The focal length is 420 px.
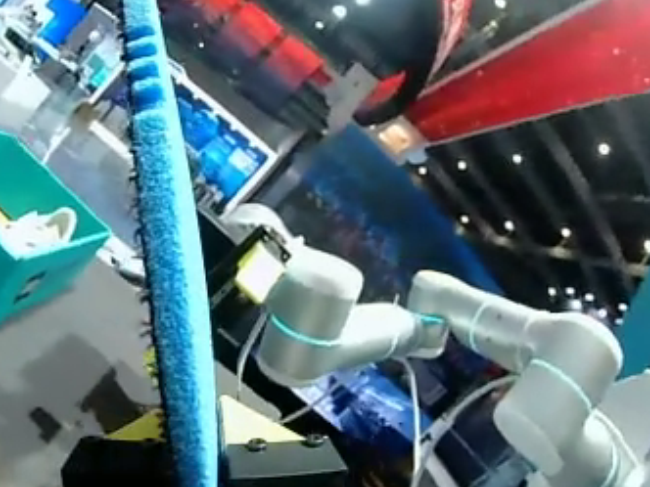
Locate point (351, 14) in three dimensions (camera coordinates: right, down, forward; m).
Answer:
(0.573, -3.434, 5.627)

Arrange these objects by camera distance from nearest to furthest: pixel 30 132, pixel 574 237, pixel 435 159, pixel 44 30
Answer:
1. pixel 30 132
2. pixel 44 30
3. pixel 574 237
4. pixel 435 159

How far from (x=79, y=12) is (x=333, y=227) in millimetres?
5824

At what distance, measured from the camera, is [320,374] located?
0.531 meters

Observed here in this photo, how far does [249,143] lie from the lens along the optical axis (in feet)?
20.847

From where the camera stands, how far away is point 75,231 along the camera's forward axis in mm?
676

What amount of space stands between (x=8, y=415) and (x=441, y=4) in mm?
5421

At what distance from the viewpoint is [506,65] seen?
4532 mm

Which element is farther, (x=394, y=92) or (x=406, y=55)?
(x=394, y=92)

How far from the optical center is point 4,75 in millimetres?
3995

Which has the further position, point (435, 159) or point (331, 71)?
point (435, 159)

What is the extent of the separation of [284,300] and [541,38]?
16.194ft

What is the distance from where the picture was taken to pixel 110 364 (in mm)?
588

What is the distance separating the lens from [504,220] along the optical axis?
7273 mm

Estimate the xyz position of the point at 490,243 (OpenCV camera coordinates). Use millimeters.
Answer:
(3112, -9, 7301)

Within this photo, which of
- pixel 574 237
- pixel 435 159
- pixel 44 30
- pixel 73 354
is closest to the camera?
pixel 73 354

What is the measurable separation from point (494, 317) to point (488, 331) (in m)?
0.023

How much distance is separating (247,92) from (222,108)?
488mm

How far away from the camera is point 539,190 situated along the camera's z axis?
615.6 cm

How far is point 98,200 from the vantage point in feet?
14.542

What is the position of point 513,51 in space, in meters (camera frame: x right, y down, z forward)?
(2.436, -2.262, 4.307)

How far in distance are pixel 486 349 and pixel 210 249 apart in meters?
0.469
